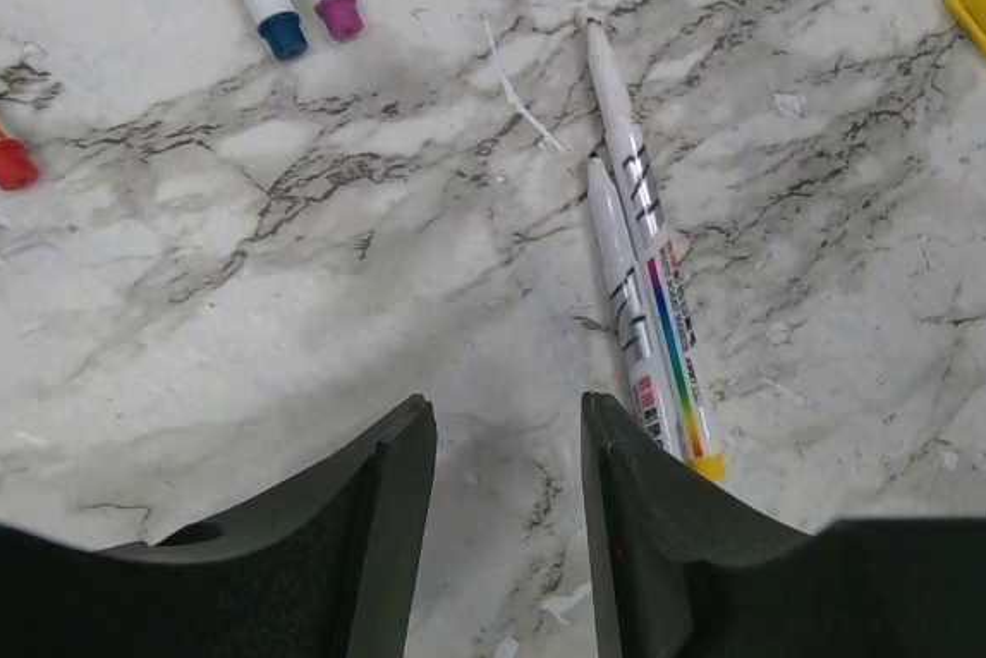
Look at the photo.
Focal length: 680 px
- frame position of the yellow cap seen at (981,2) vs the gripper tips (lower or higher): higher
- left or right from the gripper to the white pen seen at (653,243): right
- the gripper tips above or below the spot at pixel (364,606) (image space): above
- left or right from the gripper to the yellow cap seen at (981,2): right
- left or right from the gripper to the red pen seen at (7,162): left
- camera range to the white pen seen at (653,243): 18 cm
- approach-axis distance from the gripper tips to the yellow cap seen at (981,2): 12 cm
